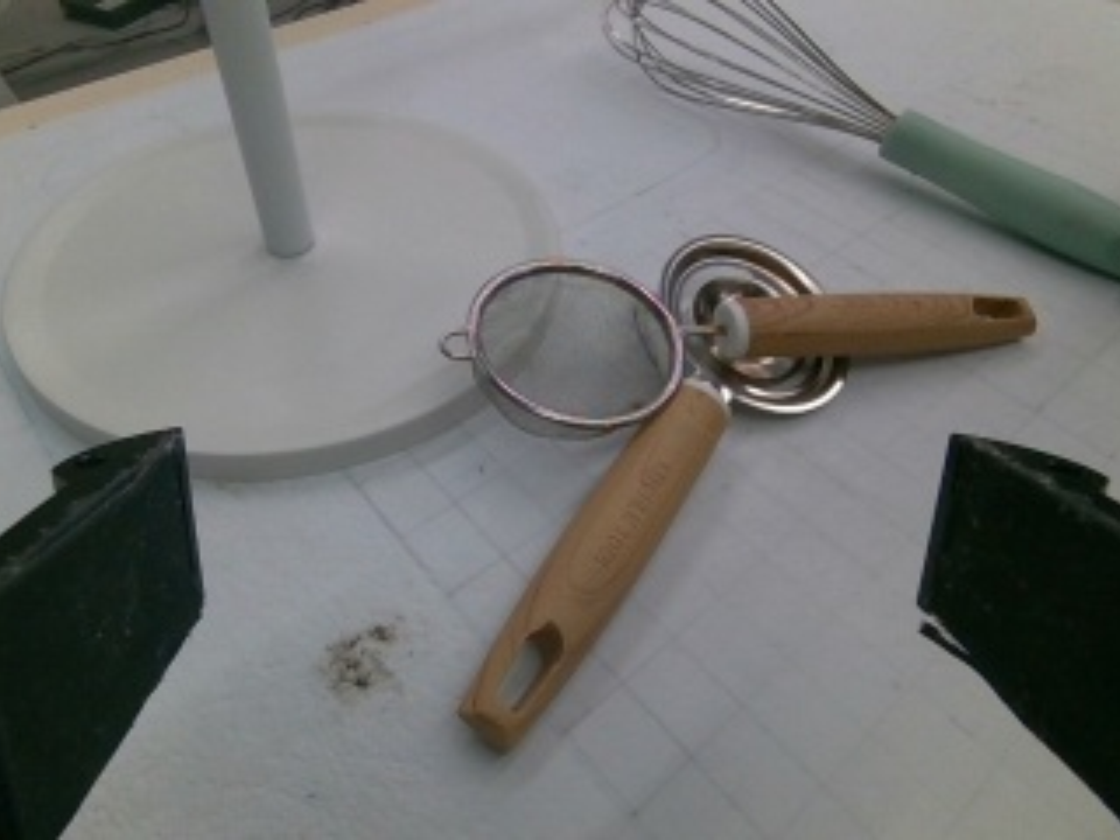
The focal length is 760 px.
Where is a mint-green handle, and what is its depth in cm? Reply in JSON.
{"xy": [1041, 204], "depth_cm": 30.0}
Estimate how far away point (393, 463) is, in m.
0.239
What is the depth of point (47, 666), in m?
0.065
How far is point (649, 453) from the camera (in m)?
0.217
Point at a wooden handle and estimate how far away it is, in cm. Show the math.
Position in the image: (600, 554)
Endpoints: (558, 540), (628, 586)
Size in the image = √((628 - 558)² + (586 - 540)²) = 84 px
True size ≈ 2.1 cm
Distance from the camera = focal length × true size / size in the image = 760 × 2.1 / 84 = 19.0 cm
